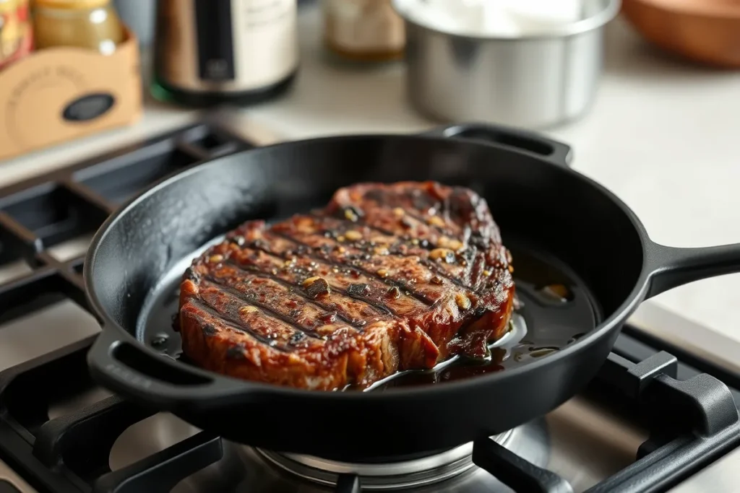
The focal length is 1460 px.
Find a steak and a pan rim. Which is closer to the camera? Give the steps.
Steak: pixel (350, 288), depth ≈ 78.0 cm
Pan rim: pixel (363, 395), depth ≈ 64.4 cm
Comparison: 64.4 < 78.0
Closer: pan rim
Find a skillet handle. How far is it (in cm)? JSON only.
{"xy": [154, 375], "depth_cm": 68.0}
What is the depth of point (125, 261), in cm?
81.7
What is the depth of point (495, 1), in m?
1.076
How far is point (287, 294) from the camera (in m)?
0.780
